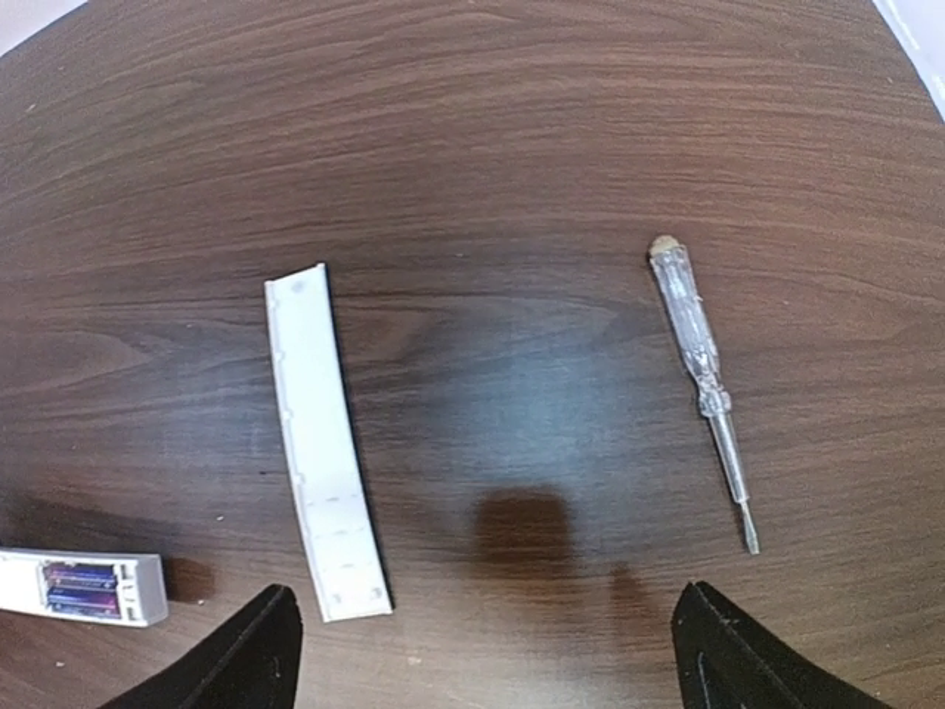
**A speaker who always confuses left and right asks for 'the right one' of the white cover strip at (x=343, y=554) and the screwdriver at (x=671, y=265) in this picture. Which do they actually want, the white cover strip at (x=343, y=554) or the screwdriver at (x=671, y=265)?**
The white cover strip

**From the camera's view, is the claim 'the screwdriver at (x=671, y=265) is not left of the white cover strip at (x=343, y=554)' mistaken?**
No

**With a dark bar growing down from the image's top, would the screwdriver at (x=671, y=265) stay uncovered longer than the white cover strip at (x=343, y=554)?**
No

